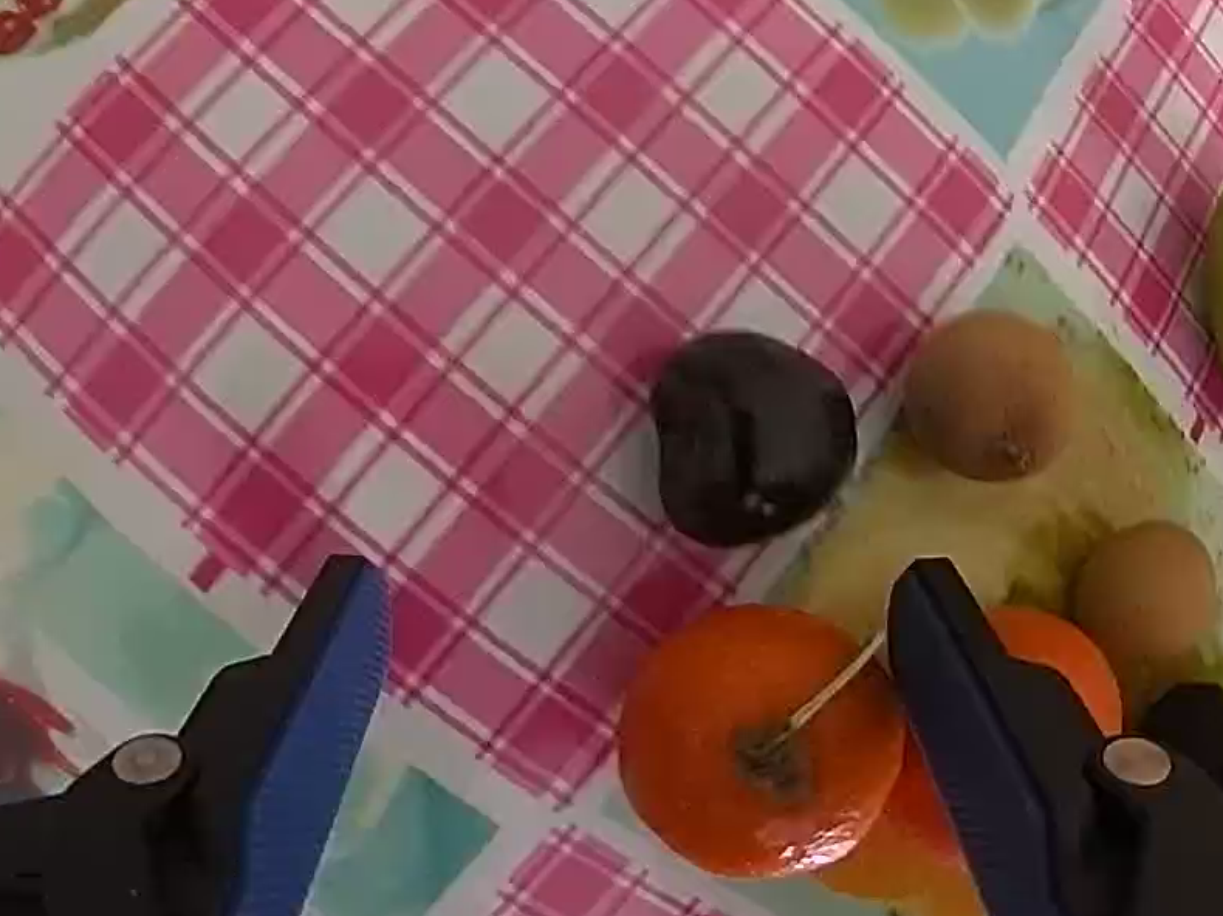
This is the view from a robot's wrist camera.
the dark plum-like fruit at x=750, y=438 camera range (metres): 0.119
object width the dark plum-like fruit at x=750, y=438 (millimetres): 28
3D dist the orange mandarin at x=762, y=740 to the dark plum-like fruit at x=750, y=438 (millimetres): 38
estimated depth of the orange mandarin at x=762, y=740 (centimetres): 10.4
